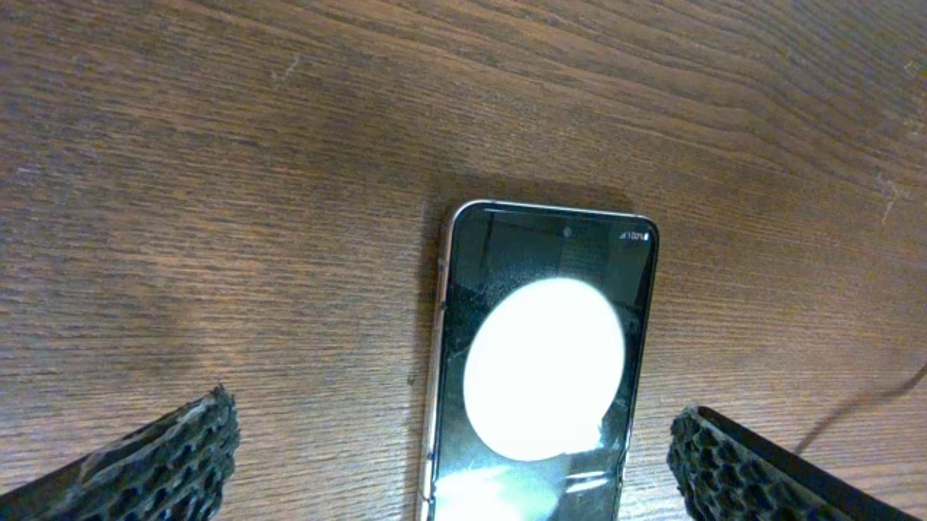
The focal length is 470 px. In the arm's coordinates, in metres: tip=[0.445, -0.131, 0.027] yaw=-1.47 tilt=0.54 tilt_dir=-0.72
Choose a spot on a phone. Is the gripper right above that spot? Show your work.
Phone: at (545, 267)
Spot straight below the gripper: (407, 372)
Offset right in the image ≈ 0.037 m
Offset up in the image ≈ 0.028 m
Image right, in the arm's axes = (cos(yaw), sin(yaw)) = (cos(-1.47), sin(-1.47)) = (0.101, -0.995)
Image up, in the arm's axes = (-sin(yaw), cos(yaw)) = (0.995, 0.101)
Move = offset right × image right + offset up × image up = 0.037 × (0.101, -0.995) + 0.028 × (0.995, 0.101) = (0.032, -0.034) m
New position = tip + move = (0.445, -0.131) + (0.032, -0.034) = (0.477, -0.165) m
Distance to move = √(0.032² + (-0.034)²) = 0.047 m
Lined up (within 0.02 m)? 0.047 ≥ 0.02, so no
